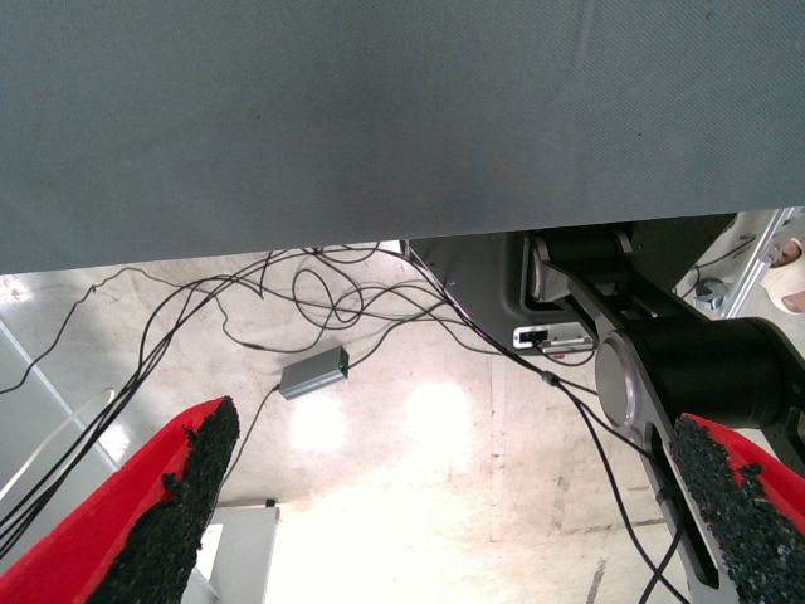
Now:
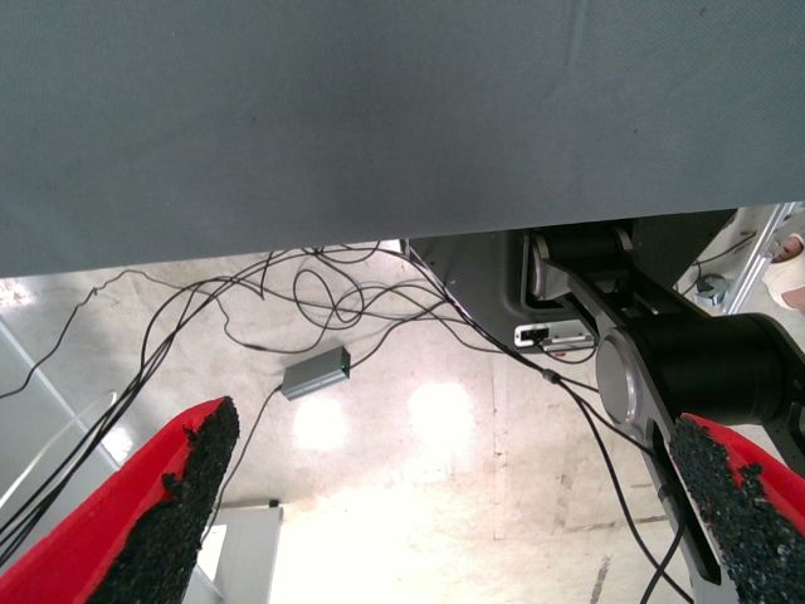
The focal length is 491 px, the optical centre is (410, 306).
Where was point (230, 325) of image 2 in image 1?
[229, 324]
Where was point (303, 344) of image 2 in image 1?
[302, 343]
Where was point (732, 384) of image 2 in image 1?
[731, 388]
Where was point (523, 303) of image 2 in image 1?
[523, 305]
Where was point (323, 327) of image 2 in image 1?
[322, 327]
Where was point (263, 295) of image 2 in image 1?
[262, 294]
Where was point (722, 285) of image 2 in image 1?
[721, 288]
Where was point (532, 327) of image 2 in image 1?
[531, 329]
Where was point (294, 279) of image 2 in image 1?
[294, 279]
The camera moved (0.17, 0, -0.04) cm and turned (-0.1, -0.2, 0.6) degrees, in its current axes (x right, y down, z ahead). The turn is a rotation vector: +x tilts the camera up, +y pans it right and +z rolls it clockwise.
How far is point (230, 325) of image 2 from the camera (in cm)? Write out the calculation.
Match in image 1: (229, 324)
Lens distortion: small
Corrected for the turn = (229, 324) rotated by (0.1, 0.2, -0.6) degrees = (231, 325)
Disparity in x = 231 − 230 = 1 px, too small to triangulate
Estimated depth ≈ 137.4 cm
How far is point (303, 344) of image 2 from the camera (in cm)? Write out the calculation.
Match in image 1: (302, 343)
Lens distortion: small
Corrected for the turn = (302, 343) rotated by (0.1, 0.2, -0.6) degrees = (304, 343)
Disparity in x = 304 − 303 = 1 px, too small to triangulate
Estimated depth ≈ 142.8 cm
